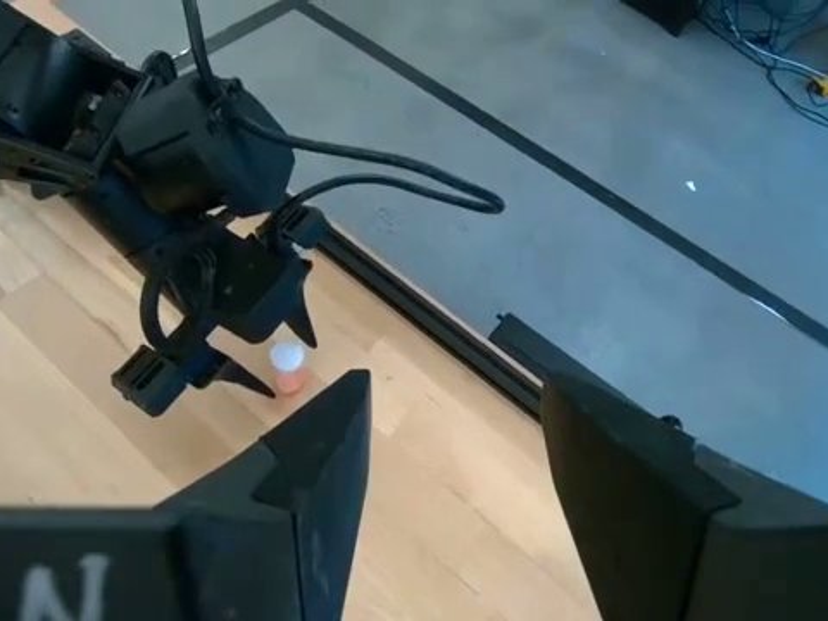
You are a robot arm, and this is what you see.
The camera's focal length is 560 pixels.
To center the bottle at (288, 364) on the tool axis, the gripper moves 97 mm to the left and 140 mm down.
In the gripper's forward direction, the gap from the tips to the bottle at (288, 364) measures 302 mm.
